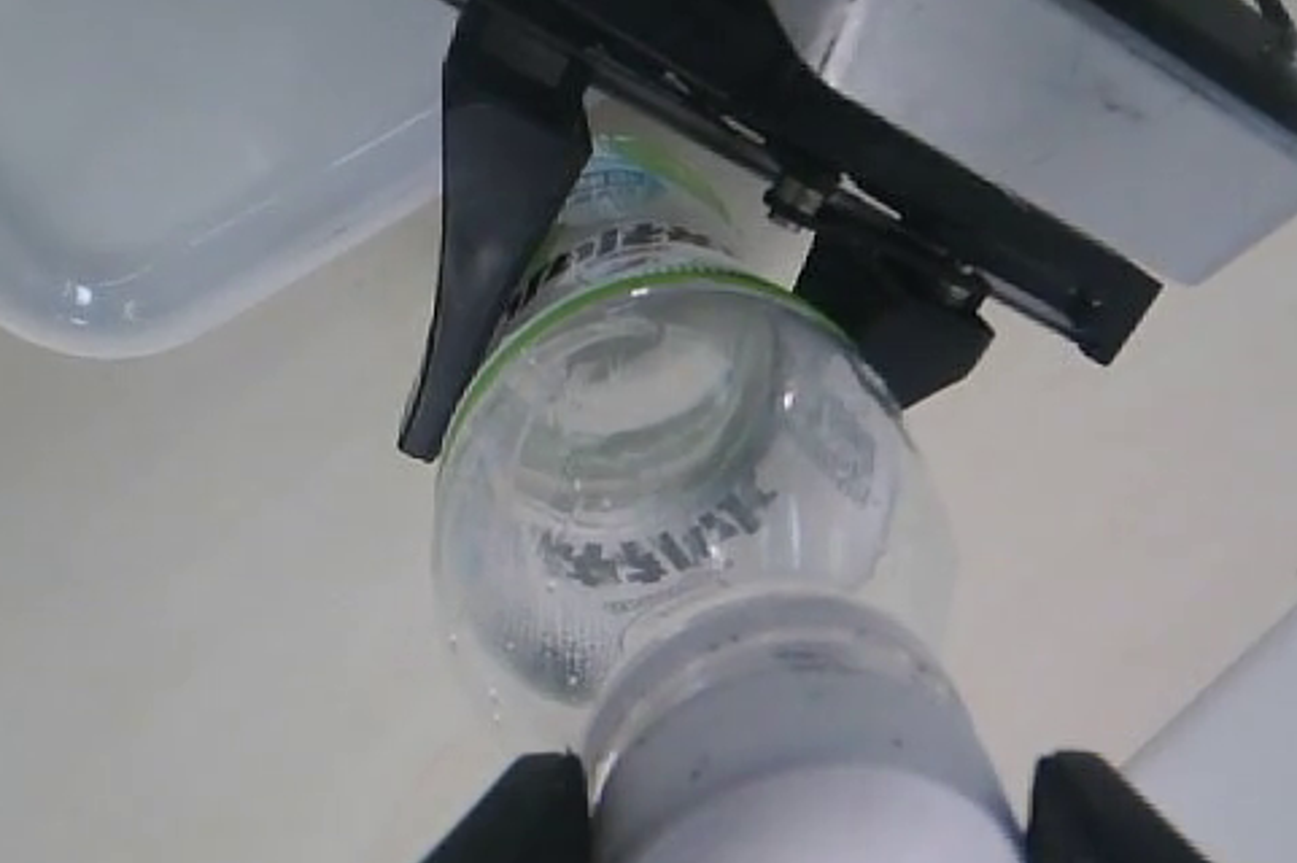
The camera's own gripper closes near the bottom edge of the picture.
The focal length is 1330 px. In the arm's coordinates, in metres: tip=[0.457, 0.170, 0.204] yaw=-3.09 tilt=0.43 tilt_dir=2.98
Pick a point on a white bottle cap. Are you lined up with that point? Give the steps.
White bottle cap: at (767, 778)
Spot straight below the gripper: (382, 226)
Error right in the image ≈ -0.009 m (measured parallel to the ground, though from here the point appears right of the landing spot)
Error up in the image ≈ 0.018 m (measured parallel to the ground, though from here the point appears below the landing spot)
Image right, in the arm's axes = (cos(yaw), sin(yaw)) = (cos(-3.09), sin(-3.09)) = (-0.999, -0.052)
Image up, in the arm's axes = (-sin(yaw), cos(yaw)) = (0.052, -0.999)
Move = error right × image right + error up × image up = -0.009 × (-0.999, -0.052) + 0.018 × (0.052, -0.999) = (0.010, -0.018) m
New position = tip + move = (0.457, 0.170) + (0.010, -0.018) = (0.467, 0.152) m
Length of the move = √(0.010² + (-0.018)²) = 0.021 m
Lined up (within 0.02 m)? 0.021 ≥ 0.02, so no
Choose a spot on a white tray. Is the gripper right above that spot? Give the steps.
White tray: at (187, 93)
Spot straight below the gripper: (382, 226)
Error right in the image ≈ -0.036 m
Error up in the image ≈ 0.032 m
Image right, in the arm's axes = (cos(yaw), sin(yaw)) = (cos(-3.09), sin(-3.09)) = (-0.999, -0.052)
Image up, in the arm's axes = (-sin(yaw), cos(yaw)) = (0.052, -0.999)
Move = error right × image right + error up × image up = -0.036 × (-0.999, -0.052) + 0.032 × (0.052, -0.999) = (0.038, -0.030) m
New position = tip + move = (0.457, 0.170) + (0.038, -0.030) = (0.495, 0.140) m
Length of the move = √(0.038² + (-0.030)²) = 0.048 m
Lined up (within 0.02 m)? 0.048 ≥ 0.02, so no
